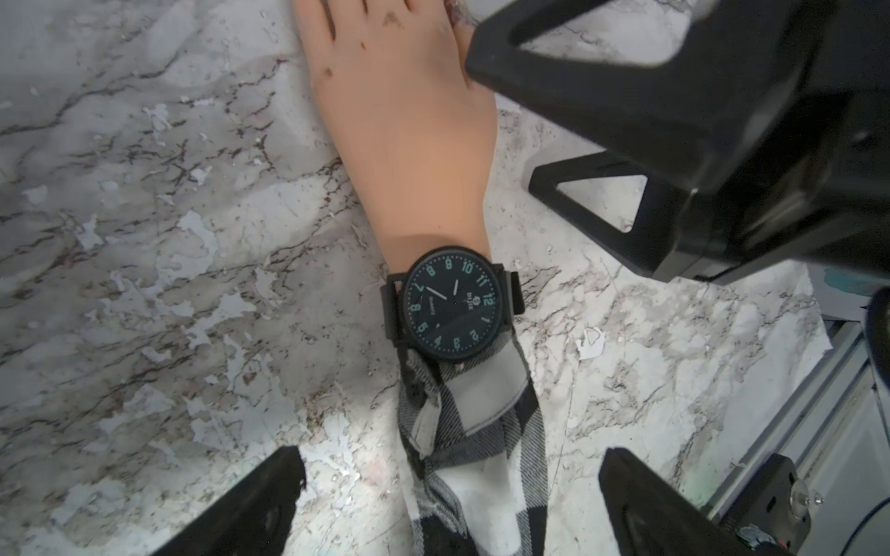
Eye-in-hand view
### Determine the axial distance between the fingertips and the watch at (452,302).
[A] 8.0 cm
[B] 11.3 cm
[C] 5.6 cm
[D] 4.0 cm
[D]

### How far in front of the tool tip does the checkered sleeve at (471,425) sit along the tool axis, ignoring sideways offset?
2.0 cm

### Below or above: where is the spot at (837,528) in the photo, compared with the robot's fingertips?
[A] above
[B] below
[B]

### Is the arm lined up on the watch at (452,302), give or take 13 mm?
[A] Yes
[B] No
[B]

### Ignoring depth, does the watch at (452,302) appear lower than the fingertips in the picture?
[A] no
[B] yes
[A]

